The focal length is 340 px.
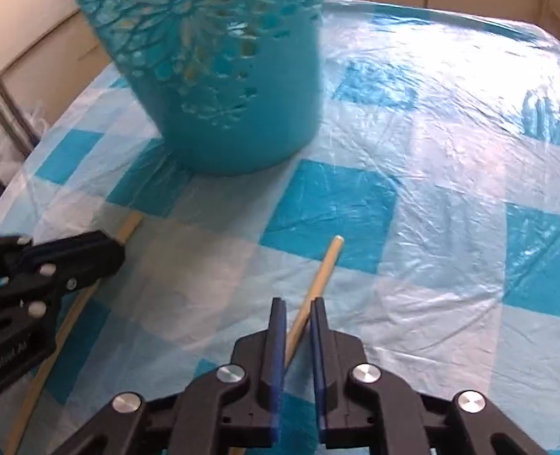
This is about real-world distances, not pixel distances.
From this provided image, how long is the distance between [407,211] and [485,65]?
0.163 meters

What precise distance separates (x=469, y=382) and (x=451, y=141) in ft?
0.420

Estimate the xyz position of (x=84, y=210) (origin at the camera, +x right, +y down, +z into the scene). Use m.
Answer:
(-0.128, -0.011, 0.191)

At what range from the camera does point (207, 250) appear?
157 mm

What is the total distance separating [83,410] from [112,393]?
20 millimetres

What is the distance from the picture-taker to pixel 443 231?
0.452ft

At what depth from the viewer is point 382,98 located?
0.645ft

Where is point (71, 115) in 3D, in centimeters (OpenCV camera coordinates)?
(-20.8, -10.9, 27.1)

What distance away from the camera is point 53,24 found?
0.780 m

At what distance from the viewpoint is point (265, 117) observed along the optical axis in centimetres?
15.3

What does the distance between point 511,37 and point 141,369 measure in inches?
14.59

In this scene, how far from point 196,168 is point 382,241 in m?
0.108

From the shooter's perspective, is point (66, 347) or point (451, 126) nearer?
point (66, 347)

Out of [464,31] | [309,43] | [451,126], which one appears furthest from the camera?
[464,31]

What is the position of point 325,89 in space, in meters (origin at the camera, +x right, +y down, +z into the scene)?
(0.030, -0.094, 0.212)

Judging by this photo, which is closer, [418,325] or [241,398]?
[241,398]

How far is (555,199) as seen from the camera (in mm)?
131

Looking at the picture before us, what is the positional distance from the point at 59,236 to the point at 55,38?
111.1cm

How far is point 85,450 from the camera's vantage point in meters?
0.051

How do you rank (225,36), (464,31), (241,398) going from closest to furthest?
(241,398), (225,36), (464,31)

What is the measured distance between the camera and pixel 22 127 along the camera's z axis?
0.480 metres

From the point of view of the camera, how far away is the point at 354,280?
0.441 feet

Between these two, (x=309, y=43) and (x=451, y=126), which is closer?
(x=309, y=43)
